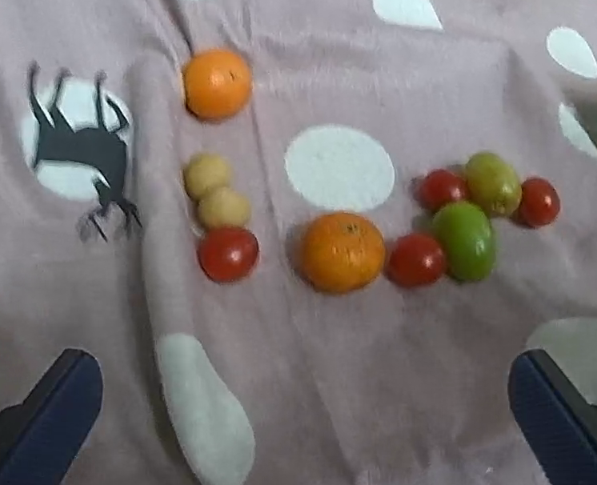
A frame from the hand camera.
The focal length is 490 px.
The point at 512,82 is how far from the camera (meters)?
0.342
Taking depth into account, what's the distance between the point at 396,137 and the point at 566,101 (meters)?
0.145
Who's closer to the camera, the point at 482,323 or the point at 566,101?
point at 482,323
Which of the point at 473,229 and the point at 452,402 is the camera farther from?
point at 473,229
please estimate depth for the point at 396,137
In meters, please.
0.319
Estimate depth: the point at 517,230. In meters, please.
0.282
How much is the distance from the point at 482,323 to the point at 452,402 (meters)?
0.058
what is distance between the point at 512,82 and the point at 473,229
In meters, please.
0.170
